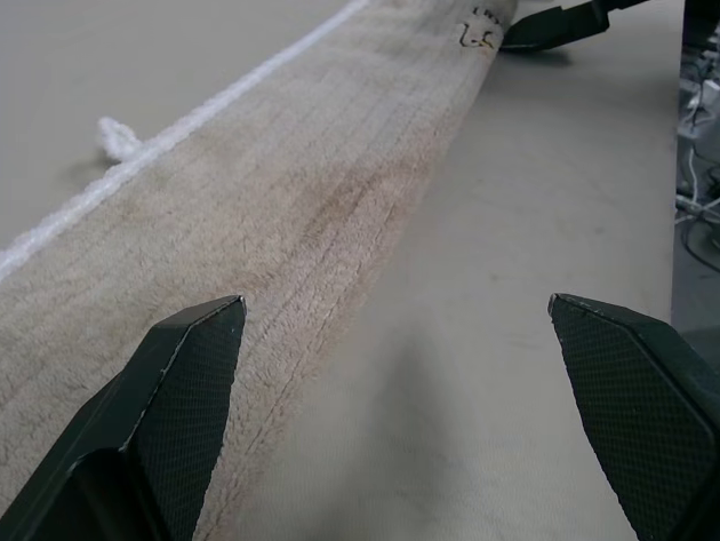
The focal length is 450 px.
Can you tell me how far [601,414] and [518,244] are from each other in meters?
0.107

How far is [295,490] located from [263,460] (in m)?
0.011

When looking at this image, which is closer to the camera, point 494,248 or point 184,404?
point 184,404

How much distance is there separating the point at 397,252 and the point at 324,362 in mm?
53

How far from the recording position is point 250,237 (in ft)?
0.513

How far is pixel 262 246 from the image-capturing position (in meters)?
0.154

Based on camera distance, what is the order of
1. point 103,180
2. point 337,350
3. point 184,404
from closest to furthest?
point 184,404
point 337,350
point 103,180

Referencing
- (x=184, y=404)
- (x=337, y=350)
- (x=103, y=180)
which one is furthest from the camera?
(x=103, y=180)

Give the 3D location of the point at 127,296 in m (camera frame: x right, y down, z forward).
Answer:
(-0.071, 0.008, 0.136)

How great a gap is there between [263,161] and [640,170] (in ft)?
0.597

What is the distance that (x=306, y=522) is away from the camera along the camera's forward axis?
0.110 meters

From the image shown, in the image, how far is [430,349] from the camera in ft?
0.476

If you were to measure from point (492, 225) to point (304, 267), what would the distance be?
8.2cm

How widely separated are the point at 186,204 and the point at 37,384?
0.250 ft

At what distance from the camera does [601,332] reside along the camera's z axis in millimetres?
81

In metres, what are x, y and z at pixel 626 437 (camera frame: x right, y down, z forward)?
(0.044, 0.027, 0.073)

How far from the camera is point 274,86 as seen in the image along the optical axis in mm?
232

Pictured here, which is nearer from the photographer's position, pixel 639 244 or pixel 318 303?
pixel 318 303

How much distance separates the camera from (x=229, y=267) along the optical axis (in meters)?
0.146

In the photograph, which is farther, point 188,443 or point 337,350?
point 337,350

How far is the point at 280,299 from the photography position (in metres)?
0.142

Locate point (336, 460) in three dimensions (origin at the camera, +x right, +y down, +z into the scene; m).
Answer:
(-0.006, 0.051, 0.121)

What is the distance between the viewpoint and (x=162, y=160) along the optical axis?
0.184 meters
